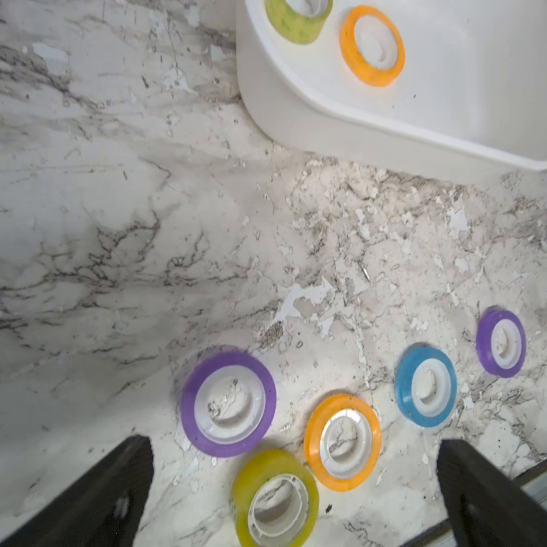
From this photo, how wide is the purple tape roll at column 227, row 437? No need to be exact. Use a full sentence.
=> For the purple tape roll at column 227, row 437, the width is 5 cm.
